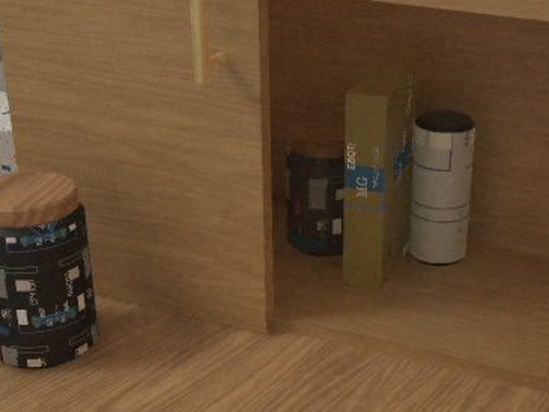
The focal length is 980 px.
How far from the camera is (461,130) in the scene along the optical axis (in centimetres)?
82.6

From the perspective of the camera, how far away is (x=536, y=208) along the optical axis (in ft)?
2.886

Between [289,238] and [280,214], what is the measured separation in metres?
0.083

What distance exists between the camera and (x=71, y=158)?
2.702 ft

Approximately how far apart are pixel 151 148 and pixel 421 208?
24.3 cm

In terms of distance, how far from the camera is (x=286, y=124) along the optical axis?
97.4 centimetres

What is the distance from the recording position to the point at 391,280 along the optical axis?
33.66 inches

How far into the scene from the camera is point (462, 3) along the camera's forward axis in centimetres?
63.6

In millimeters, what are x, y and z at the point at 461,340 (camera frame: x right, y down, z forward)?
(147, 106, 758)

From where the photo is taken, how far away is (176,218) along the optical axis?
795 millimetres

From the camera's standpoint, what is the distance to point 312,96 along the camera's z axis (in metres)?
0.950

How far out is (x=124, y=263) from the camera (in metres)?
0.840

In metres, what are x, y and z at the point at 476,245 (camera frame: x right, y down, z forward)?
(0.191, 0.038, 0.917)

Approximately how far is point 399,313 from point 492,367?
0.340ft

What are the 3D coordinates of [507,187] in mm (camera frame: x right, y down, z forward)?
(214, -18, 886)
